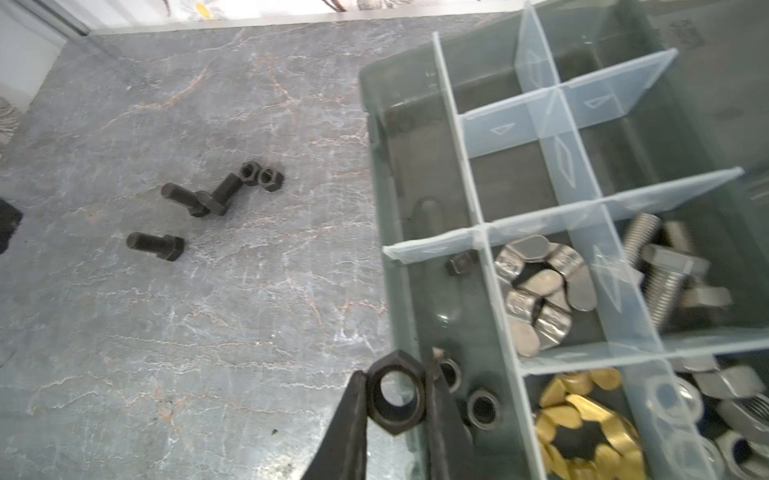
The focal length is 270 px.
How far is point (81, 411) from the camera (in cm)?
26.5
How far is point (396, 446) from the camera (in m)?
0.189
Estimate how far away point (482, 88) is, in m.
0.240
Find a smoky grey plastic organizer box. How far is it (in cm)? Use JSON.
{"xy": [447, 312], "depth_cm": 20.3}
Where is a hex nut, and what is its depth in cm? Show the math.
Position in the image: (396, 419)
Opposite edges: (367, 394), (424, 391)
Size in pixels = √((424 − 367)² + (394 − 391)²) = 57 px
Actual size ≈ 1.7 cm
Depth = focal length × actual size / size in pixels = 270 × 1.7 / 57 = 8.1 cm
